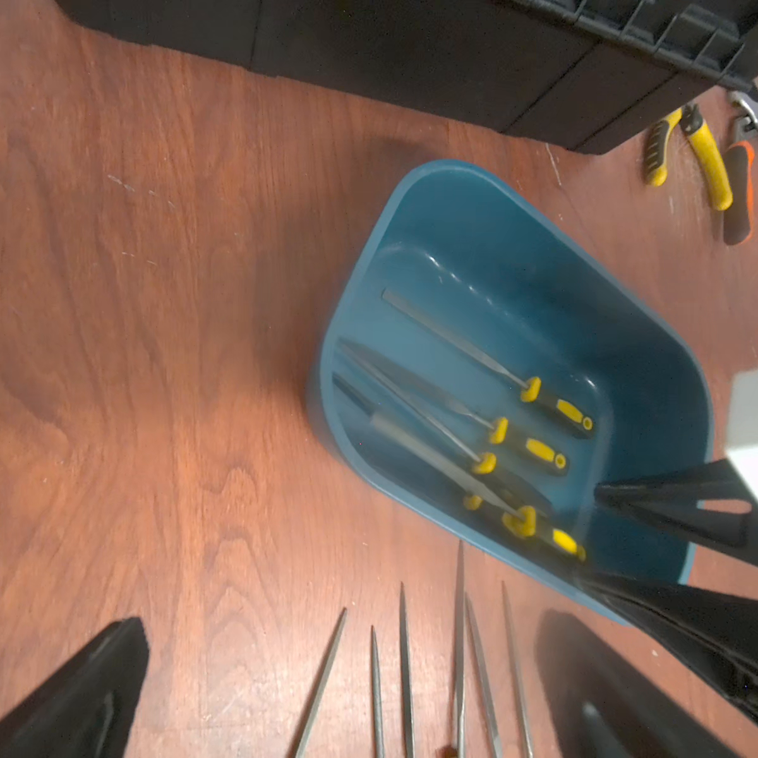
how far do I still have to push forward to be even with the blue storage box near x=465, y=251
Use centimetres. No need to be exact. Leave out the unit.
21
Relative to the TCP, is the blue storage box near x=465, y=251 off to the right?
Yes
